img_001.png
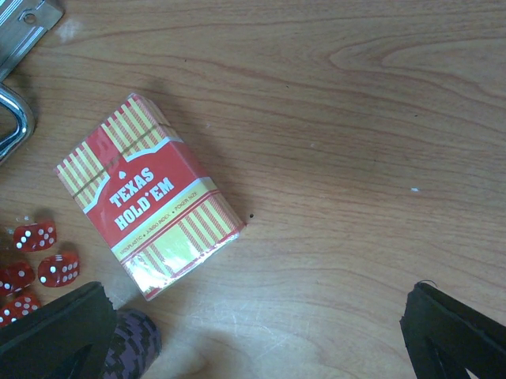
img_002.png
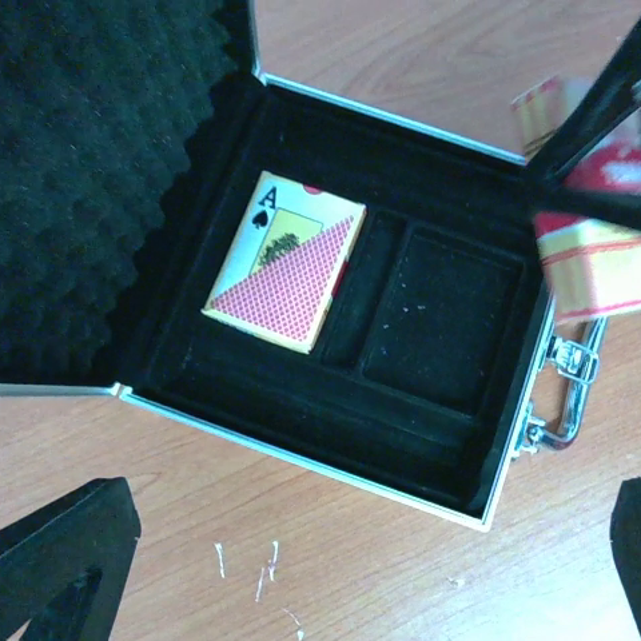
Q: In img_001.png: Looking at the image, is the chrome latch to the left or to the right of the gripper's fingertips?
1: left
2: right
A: 1
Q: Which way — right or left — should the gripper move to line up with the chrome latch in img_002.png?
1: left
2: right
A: 2
